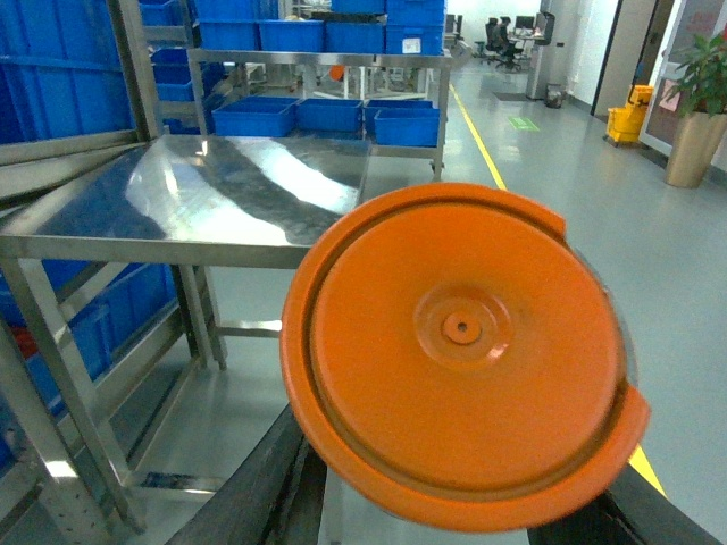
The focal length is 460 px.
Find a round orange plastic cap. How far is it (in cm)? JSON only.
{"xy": [452, 352], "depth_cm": 6.8}
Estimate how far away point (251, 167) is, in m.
0.96
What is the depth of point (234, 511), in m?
0.06
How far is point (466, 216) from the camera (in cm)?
6.7
